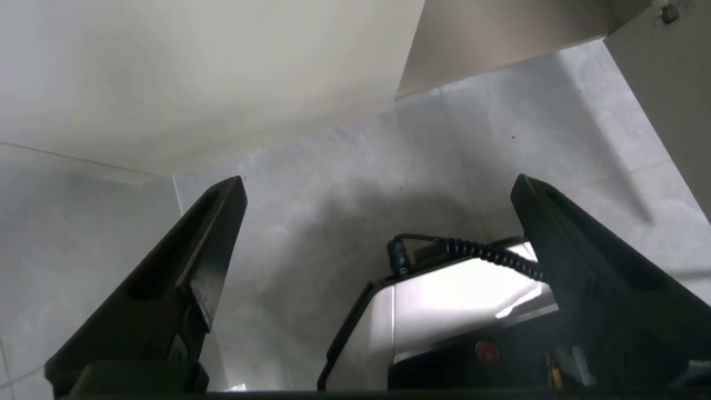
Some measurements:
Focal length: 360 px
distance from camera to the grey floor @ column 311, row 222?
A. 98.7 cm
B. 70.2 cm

B

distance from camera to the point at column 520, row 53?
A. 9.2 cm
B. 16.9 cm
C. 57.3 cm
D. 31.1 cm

C

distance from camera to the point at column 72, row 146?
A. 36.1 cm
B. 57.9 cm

A

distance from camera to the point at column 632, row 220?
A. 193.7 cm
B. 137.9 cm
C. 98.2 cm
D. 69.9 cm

D

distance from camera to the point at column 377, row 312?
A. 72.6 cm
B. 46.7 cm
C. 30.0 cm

B

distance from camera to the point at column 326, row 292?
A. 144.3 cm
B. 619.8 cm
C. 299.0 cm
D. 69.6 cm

D

